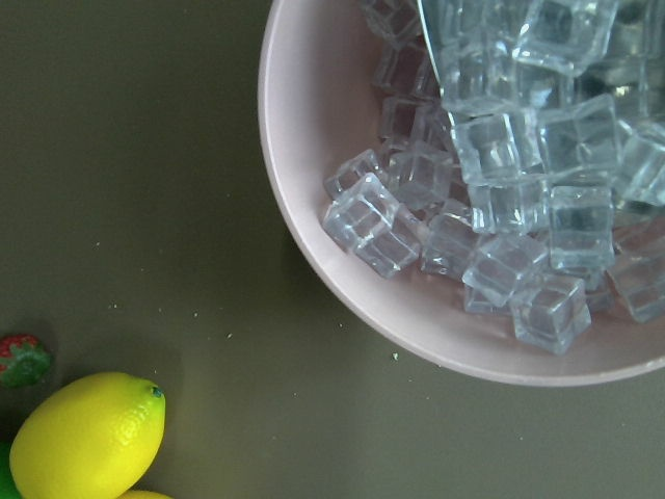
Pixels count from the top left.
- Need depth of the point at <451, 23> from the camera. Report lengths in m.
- 0.173 meters
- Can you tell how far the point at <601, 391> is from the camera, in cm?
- 26.6 centimeters
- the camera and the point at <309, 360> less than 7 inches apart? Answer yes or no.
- No
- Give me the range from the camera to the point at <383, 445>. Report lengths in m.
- 0.286 meters
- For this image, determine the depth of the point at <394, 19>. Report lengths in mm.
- 206 millimeters
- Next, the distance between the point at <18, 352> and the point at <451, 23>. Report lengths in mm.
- 296 millimeters
